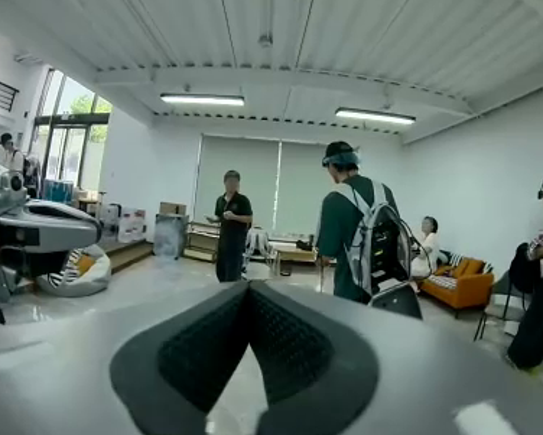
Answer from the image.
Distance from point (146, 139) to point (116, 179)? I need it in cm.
about 127.7 centimetres
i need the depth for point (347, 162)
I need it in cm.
about 133.5 centimetres
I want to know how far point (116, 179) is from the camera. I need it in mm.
about 4544 millimetres
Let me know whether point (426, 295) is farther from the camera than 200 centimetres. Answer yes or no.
yes
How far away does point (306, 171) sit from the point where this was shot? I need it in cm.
about 488.0 centimetres
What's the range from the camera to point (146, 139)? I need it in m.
about 4.505 metres
